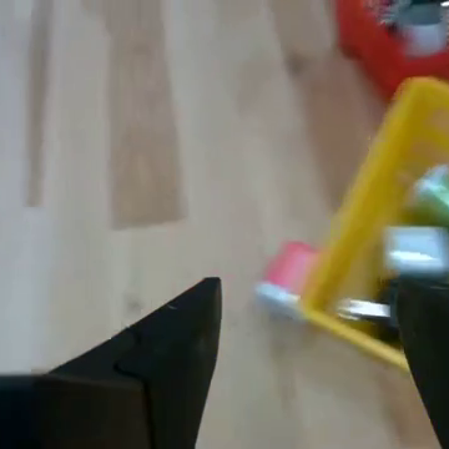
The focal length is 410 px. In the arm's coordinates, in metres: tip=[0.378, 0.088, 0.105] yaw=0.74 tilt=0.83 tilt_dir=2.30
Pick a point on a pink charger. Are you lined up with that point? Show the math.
Pink charger: pixel (286, 277)
Going straight down, the gripper lands at: (290, 364)
Error right in the picture: about -0.002 m
Error up in the picture: about 0.040 m
Picture right, in the arm's axes = (cos(yaw), sin(yaw)) = (cos(0.74), sin(0.74)) = (0.738, 0.674)
Picture up, in the arm's axes = (-sin(yaw), cos(yaw)) = (-0.674, 0.738)
Move = error right * picture right + error up * picture up = -0.002 * (0.738, 0.674) + 0.040 * (-0.674, 0.738) = (-0.028, 0.028) m
Target = tip + move = (0.378, 0.088) + (-0.028, 0.028) = (0.350, 0.116) m
Distance to move = sqrt((-0.028)^2 + 0.028^2) = 0.040 m
Lined up (within 0.02 m)? 0.040 >= 0.02, so no
